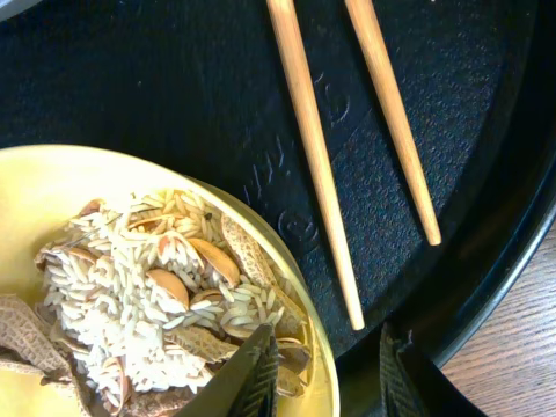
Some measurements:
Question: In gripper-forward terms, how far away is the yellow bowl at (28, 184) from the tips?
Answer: 25 mm

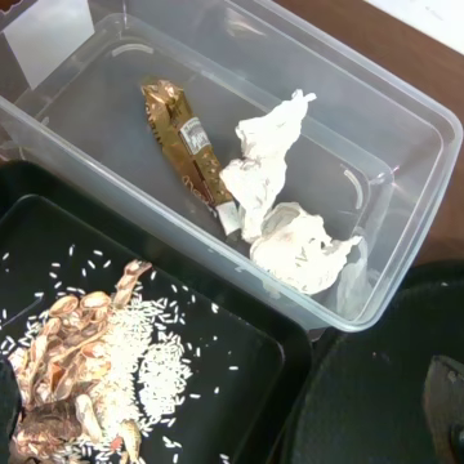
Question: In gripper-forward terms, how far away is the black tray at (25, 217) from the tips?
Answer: 234 mm

